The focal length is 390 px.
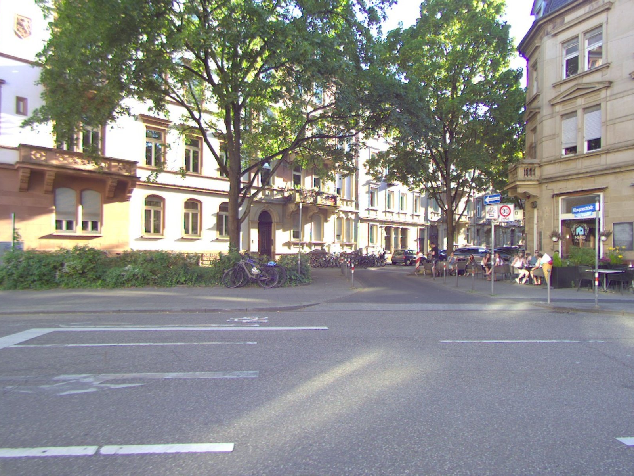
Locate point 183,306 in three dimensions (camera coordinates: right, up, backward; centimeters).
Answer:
(-329, -161, -954)

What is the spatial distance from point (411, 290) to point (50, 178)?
57.6 feet

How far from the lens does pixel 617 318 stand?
8.91 m

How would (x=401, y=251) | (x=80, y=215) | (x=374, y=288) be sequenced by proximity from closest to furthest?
(x=374, y=288) < (x=80, y=215) < (x=401, y=251)

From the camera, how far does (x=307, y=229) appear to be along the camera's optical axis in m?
31.4

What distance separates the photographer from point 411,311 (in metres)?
9.62

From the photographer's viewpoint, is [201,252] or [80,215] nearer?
[80,215]

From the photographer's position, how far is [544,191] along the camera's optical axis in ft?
64.9

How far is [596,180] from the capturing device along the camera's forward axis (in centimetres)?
1769

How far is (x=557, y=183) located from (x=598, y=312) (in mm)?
11436

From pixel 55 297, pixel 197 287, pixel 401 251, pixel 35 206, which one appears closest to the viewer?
pixel 55 297

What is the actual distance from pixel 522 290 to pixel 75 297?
14.0m

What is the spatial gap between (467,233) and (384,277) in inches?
1483

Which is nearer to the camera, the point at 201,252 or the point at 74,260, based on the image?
the point at 74,260

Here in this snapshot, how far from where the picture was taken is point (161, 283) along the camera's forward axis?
13.1m

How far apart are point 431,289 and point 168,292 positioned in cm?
881

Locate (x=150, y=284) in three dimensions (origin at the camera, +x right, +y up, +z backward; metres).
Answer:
(-5.59, -1.50, -13.00)

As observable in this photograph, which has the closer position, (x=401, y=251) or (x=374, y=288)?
(x=374, y=288)

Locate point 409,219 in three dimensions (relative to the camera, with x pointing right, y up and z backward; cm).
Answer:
(985, 188, -4155)

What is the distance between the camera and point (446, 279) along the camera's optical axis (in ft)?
56.9

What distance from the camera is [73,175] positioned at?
1961 cm

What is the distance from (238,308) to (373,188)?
29.5 metres

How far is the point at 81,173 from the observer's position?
64.3ft
